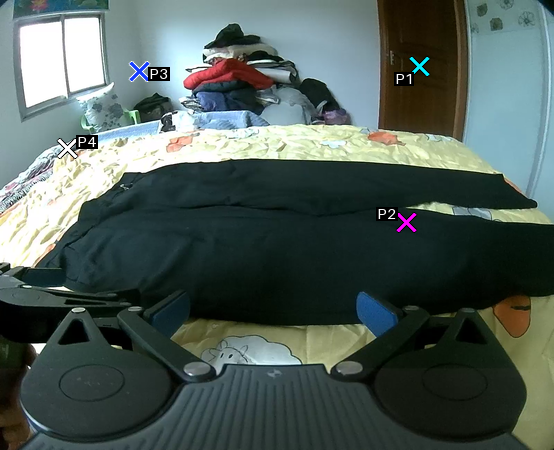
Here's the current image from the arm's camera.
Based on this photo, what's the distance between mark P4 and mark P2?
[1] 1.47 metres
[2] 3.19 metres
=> 1
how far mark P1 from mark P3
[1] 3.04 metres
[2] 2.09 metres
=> 1
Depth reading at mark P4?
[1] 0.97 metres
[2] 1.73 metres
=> 1
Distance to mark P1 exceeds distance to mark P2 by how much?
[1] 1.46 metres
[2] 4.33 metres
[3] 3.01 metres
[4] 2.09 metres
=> 1
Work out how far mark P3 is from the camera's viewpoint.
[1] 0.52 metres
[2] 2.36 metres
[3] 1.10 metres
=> 2
